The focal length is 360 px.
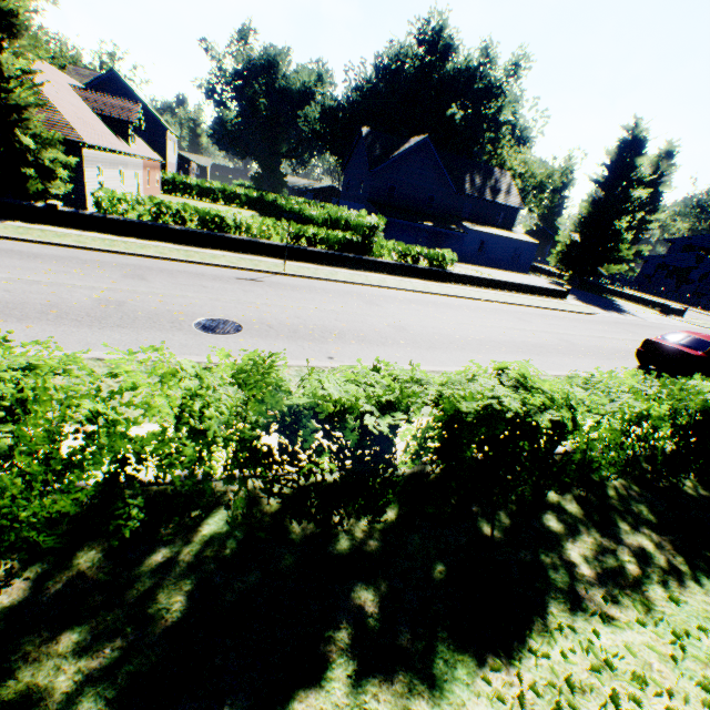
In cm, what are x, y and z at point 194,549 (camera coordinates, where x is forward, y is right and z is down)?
(353, -159, 194)

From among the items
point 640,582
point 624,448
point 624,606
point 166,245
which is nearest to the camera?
point 624,606

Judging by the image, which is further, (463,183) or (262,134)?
(262,134)

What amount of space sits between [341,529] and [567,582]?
264cm

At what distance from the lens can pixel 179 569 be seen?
131 inches

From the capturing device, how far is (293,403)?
3.12 m

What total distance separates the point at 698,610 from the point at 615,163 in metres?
42.9

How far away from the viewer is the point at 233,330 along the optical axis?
8789mm

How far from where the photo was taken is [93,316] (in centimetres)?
789

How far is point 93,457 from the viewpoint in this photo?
2.68 m

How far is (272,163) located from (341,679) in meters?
85.7

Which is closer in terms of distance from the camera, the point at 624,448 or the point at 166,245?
the point at 624,448

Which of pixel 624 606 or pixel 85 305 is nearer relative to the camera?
pixel 624 606

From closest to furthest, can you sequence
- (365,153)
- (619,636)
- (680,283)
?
(619,636) < (365,153) < (680,283)

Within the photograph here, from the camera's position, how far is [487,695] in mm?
2891

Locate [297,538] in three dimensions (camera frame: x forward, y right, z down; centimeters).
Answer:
(387, -62, 200)

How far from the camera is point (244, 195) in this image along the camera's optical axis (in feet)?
146

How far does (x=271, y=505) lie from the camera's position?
13.8ft

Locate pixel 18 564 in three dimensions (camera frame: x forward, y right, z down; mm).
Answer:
(3098, -2938, 1825)

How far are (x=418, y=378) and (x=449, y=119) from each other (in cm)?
5080

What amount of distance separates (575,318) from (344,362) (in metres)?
17.4

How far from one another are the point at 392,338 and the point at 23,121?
17.5 metres

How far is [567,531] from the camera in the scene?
4777mm
